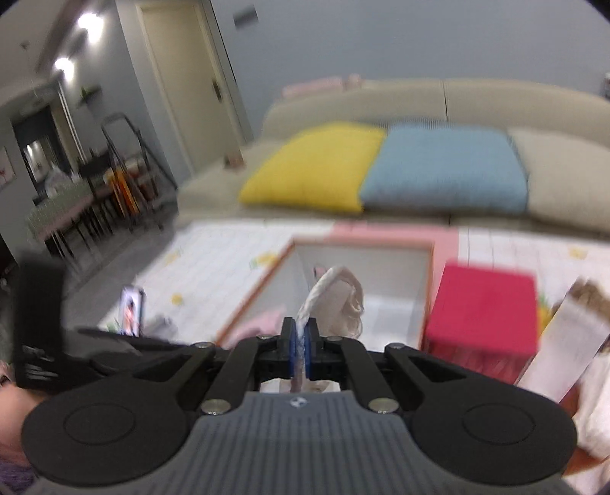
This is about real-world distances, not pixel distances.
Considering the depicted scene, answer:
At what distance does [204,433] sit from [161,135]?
2705 mm

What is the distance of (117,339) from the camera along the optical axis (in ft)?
0.633

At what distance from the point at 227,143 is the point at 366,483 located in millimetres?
3280

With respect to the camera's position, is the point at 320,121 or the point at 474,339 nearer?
the point at 474,339

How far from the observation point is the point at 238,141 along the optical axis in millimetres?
3072

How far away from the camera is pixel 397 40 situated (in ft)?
3.451

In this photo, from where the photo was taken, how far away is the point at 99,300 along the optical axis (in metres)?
1.631

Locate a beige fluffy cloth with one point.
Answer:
[337,294]

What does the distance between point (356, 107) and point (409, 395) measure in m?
1.390

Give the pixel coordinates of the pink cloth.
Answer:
(263, 324)

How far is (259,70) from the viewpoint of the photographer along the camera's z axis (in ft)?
4.893

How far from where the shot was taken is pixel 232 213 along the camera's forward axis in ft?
3.175

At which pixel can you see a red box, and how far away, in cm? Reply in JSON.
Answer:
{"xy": [483, 305], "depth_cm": 24.6}

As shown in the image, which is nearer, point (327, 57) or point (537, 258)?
point (537, 258)

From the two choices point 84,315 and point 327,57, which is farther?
point 84,315

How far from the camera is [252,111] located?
170.0 cm

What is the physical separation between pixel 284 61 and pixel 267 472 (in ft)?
5.879

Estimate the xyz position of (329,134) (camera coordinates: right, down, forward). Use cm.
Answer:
(10.1, -42.0, 91.6)

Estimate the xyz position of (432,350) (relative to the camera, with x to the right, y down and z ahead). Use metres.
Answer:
(0.133, 0.095, 0.256)

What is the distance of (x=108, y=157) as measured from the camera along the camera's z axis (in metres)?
2.137
